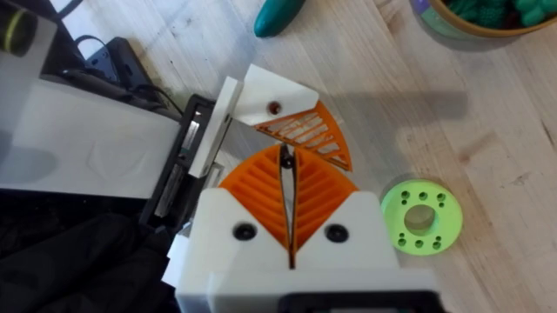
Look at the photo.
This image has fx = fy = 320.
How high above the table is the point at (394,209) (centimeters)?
2.0 cm

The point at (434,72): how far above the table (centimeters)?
0.0 cm

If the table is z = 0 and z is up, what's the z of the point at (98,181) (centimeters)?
23.2 cm

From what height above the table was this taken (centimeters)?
39.0 cm

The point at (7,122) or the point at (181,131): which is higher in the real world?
the point at (7,122)

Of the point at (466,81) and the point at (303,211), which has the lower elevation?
the point at (466,81)

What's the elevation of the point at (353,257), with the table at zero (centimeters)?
30.9 cm

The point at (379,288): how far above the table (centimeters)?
31.9 cm

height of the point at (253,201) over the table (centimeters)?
28.9 cm

